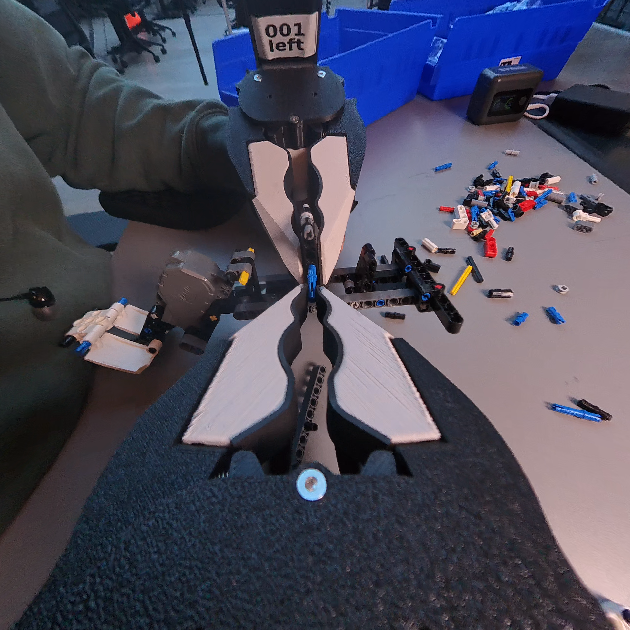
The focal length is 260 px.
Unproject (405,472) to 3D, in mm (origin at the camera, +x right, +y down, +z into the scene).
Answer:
(20, 35, 59)

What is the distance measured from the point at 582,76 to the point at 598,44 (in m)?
1.159

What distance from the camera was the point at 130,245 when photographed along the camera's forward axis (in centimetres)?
29.2

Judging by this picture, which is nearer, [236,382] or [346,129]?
[236,382]

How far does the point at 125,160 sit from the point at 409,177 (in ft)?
1.095

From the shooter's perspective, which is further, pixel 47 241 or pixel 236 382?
pixel 47 241

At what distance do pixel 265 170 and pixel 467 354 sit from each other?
19.3 cm

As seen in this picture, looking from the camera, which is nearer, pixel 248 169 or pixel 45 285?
pixel 248 169

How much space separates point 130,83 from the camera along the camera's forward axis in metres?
0.279

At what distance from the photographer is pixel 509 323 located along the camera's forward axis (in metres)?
0.213

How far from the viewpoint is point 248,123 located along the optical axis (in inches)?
6.97

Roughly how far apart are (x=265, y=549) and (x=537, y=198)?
392 mm

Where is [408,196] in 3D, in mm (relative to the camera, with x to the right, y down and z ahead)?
(113, -143, 319)

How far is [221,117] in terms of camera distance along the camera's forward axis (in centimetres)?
25.7

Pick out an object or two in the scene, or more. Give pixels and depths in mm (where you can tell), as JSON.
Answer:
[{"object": "blue pin", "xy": [311, 278]}, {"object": "long black beam", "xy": [308, 409], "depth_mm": 178}]

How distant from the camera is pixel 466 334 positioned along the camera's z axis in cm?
21.0

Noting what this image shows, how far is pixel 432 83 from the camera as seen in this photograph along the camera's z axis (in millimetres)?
451

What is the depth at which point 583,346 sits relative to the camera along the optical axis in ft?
0.651
